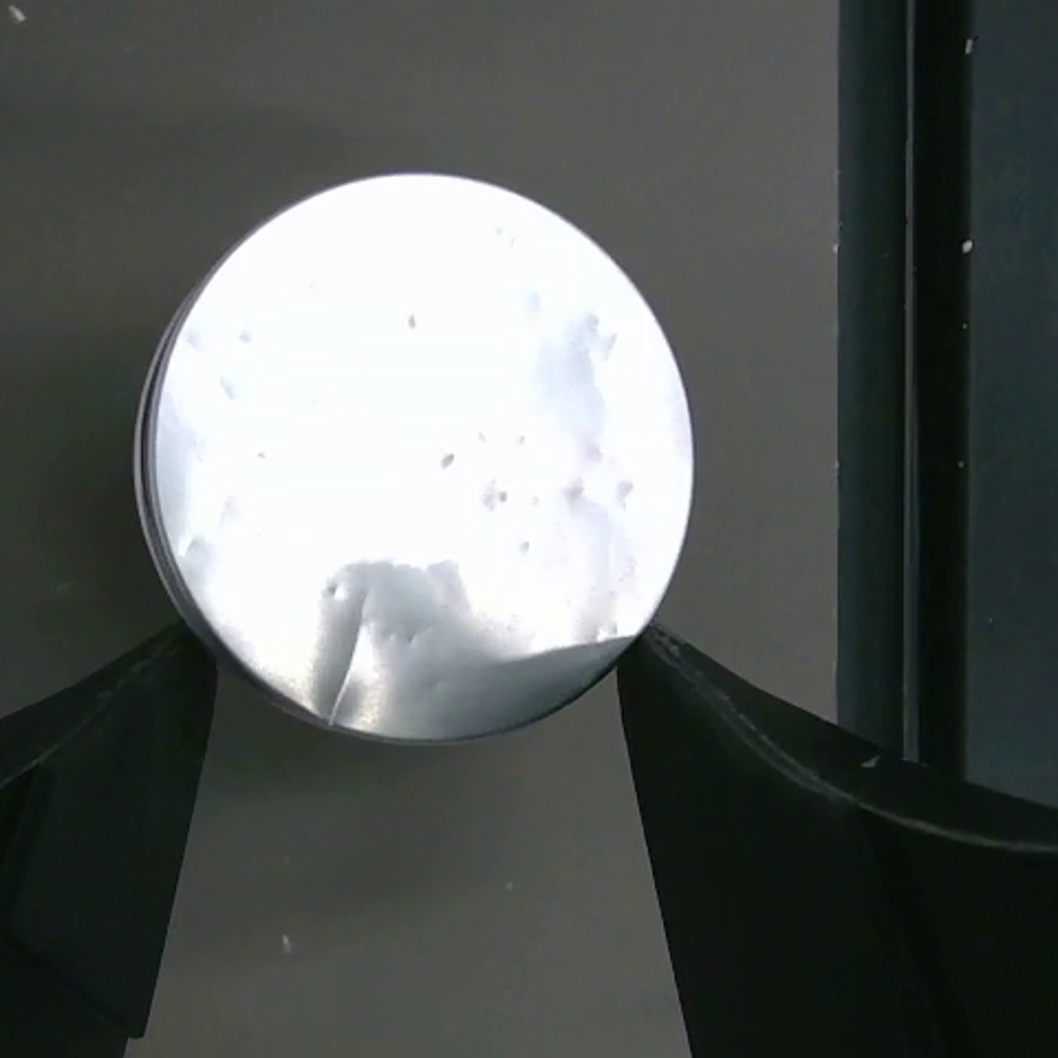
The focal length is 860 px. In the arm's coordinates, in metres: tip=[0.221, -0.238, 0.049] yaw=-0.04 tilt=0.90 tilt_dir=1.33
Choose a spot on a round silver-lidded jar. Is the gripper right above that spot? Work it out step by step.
Round silver-lidded jar: at (413, 428)
Spot straight below the gripper: (413, 641)
Offset right in the picture ≈ -0.007 m
Offset up in the picture ≈ 0.033 m
Picture right, in the arm's axes = (cos(yaw), sin(yaw)) = (cos(-0.04), sin(-0.04)) = (0.999, -0.040)
Picture up, in the arm's axes = (-sin(yaw), cos(yaw)) = (0.040, 0.999)
Move = offset right × picture right + offset up × picture up = -0.007 × (0.999, -0.040) + 0.033 × (0.040, 0.999) = (-0.006, 0.033) m
New position = tip + move = (0.221, -0.238) + (-0.006, 0.033) = (0.215, -0.205) m
Length of the move = √((-0.006)² + 0.033²) = 0.034 m
Lined up (within 0.02 m)? 0.034 ≥ 0.02, so no
